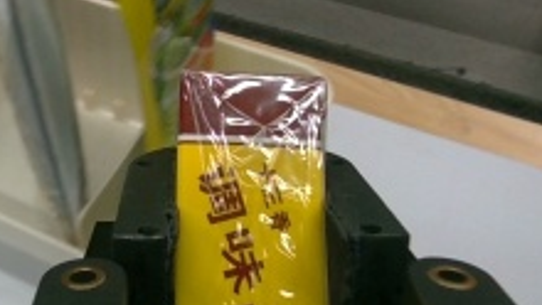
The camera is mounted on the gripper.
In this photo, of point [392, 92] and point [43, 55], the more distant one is point [392, 92].
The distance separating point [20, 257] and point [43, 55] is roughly 17.1 centimeters.
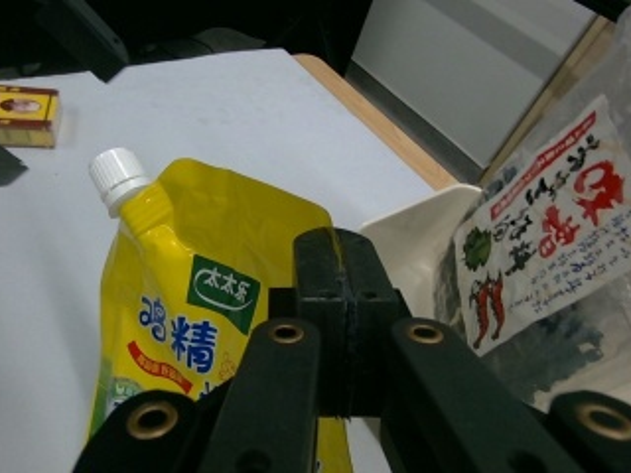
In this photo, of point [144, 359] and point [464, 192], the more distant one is point [464, 192].
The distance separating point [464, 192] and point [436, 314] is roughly 9.7 centimeters.
